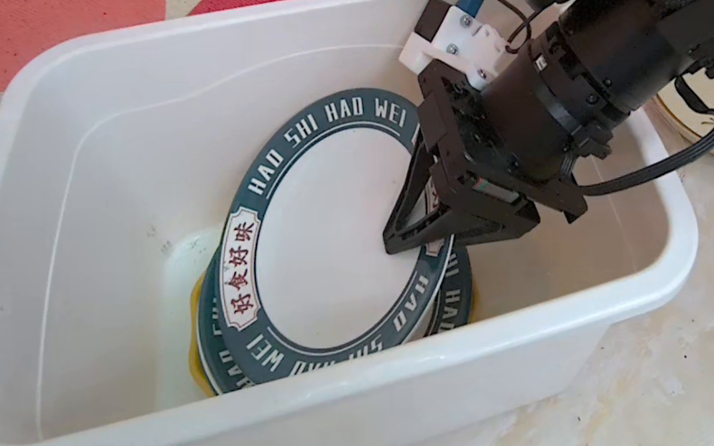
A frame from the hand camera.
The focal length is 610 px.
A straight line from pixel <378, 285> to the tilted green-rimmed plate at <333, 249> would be 4.1 cm long.
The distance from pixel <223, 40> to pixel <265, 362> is 18.7 cm.
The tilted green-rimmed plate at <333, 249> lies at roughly 40.8 cm from the camera.
